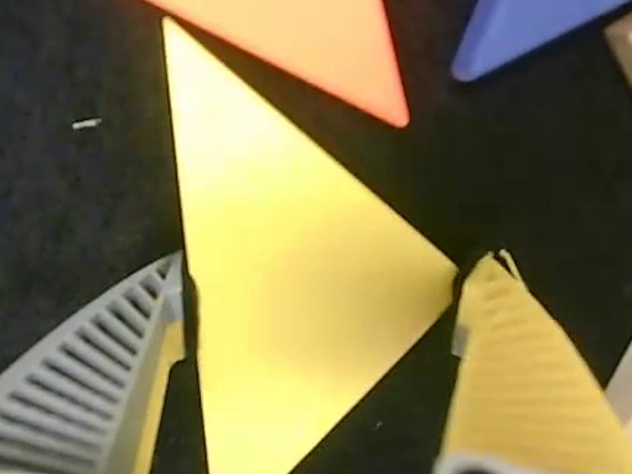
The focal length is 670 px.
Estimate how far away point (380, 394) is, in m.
0.126
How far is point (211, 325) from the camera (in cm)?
11.7
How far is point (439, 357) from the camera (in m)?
0.123
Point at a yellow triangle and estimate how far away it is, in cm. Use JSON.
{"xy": [317, 285], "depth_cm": 11.4}
